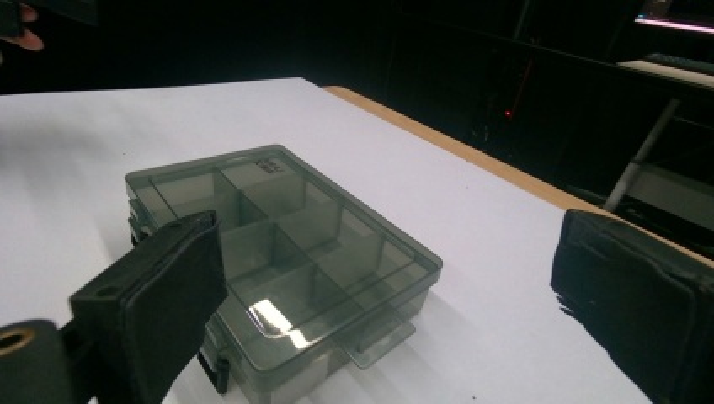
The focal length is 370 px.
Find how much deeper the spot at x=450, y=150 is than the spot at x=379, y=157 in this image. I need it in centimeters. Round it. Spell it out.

ten centimetres

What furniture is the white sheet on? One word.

Table

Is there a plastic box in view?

Yes, there is a plastic box on the table.

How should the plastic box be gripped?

Gently, by its opposite sides.

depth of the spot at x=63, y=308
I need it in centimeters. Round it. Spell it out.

twenty-two centimetres

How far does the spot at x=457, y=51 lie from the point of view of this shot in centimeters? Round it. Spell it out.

one hundred fifty-two centimetres

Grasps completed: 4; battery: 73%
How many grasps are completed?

4 grasps

